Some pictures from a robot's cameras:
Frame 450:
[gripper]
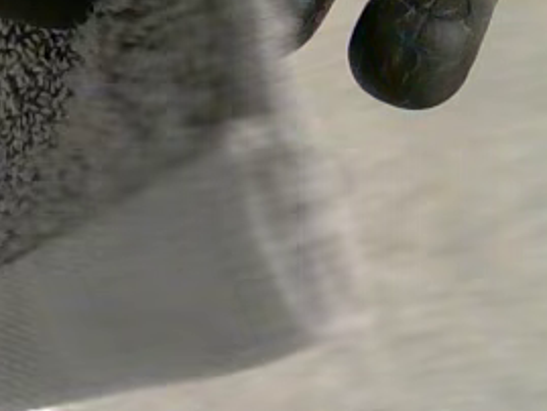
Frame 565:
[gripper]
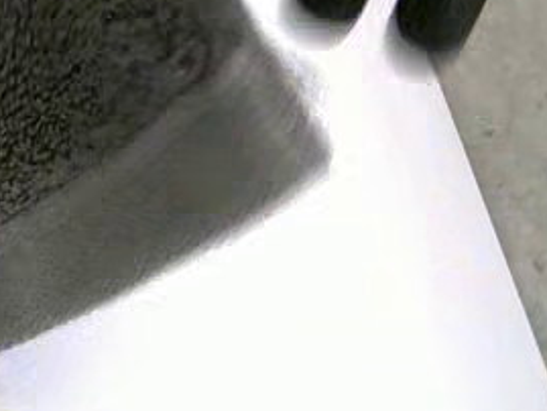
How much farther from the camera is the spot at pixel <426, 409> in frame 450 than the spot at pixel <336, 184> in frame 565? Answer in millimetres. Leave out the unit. 310
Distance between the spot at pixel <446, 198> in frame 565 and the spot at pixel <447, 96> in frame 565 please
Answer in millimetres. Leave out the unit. 86
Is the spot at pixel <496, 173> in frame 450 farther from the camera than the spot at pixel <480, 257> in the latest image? yes
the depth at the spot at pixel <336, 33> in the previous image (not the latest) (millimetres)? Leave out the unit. 685
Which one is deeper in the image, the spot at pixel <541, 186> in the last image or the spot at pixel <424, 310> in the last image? spot at pixel <541, 186> in the last image
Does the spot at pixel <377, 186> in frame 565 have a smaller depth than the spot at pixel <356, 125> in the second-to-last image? yes
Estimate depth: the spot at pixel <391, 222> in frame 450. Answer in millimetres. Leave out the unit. 707
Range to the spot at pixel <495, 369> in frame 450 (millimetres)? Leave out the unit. 717
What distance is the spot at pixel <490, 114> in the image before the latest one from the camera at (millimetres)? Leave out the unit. 686
